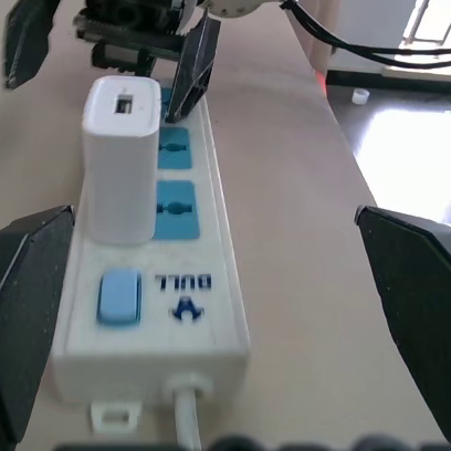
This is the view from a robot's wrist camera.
is the small white boxy plastic charger over 56 millimetres wide
(yes/no) no
Find the depth of the small white boxy plastic charger. Roughly is fine. Somewhere near 133 millimetres.
What's the biggest dimension of the small white boxy plastic charger? Roughly is fine. I make the small white boxy plastic charger about 59 millimetres.
Give me the range from the camera to the long white power strip. Roughly is fine. Depth: 142 millimetres.
